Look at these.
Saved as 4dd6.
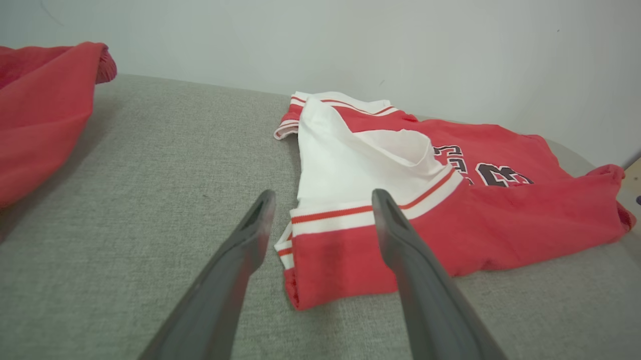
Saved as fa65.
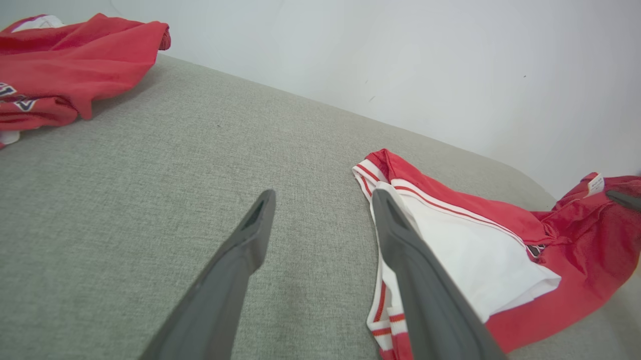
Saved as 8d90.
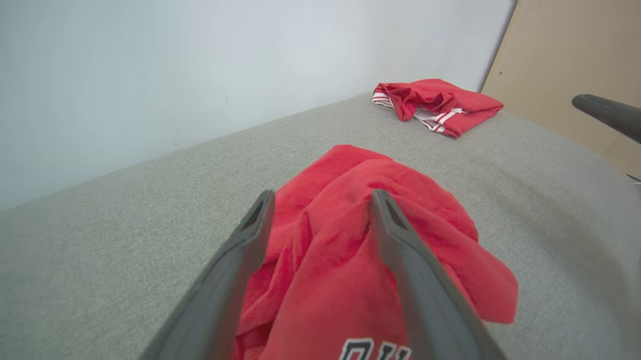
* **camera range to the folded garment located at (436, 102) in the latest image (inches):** 15
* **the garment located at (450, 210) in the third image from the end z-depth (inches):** 7
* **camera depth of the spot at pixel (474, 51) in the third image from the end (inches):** 19
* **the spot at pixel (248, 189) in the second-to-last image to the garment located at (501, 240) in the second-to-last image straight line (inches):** 9
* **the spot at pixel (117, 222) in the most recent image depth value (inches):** 9
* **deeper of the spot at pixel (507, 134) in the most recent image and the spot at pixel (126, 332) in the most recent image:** spot at pixel (507, 134) in the most recent image
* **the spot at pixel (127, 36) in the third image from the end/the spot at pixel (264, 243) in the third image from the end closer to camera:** spot at pixel (264, 243) in the third image from the end
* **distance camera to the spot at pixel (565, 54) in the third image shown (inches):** 27
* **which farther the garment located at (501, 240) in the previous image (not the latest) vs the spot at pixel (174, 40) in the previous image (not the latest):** spot at pixel (174, 40) in the previous image (not the latest)
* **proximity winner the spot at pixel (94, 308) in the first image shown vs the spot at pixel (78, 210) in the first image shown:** spot at pixel (94, 308) in the first image shown
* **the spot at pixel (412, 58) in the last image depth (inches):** 27
